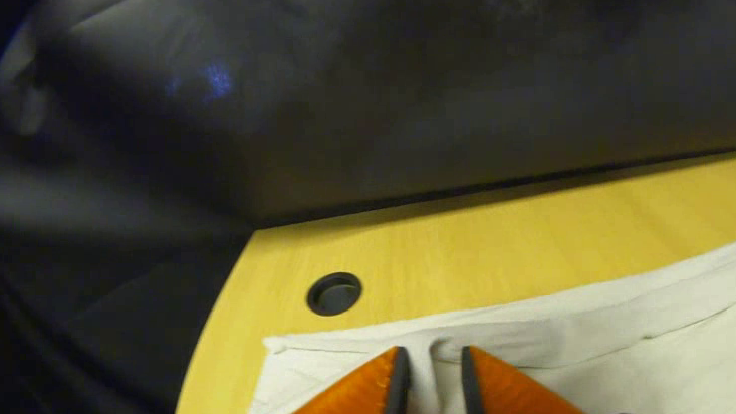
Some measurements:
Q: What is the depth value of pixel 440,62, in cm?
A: 20.6 centimetres.
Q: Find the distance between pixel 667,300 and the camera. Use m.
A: 0.128 metres.
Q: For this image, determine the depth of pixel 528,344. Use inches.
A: 5.8 inches.
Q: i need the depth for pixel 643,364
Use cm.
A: 10.9 centimetres.
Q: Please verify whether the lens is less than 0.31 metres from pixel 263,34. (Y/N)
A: Y.
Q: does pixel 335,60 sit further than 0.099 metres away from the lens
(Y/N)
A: Y.
